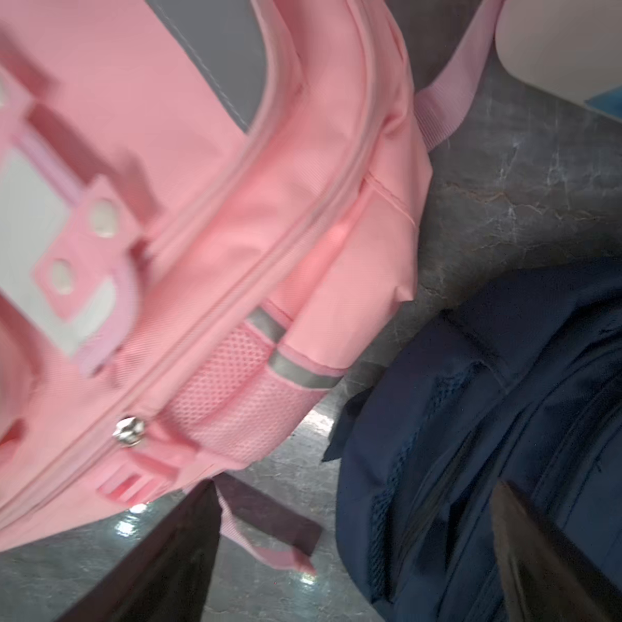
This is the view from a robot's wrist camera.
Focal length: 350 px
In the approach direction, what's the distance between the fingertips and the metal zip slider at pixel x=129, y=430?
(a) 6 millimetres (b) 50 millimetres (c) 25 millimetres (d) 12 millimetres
(b)
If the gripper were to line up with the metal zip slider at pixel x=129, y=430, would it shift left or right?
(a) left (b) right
(a)
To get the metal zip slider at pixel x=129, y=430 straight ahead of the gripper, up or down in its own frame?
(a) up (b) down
(b)
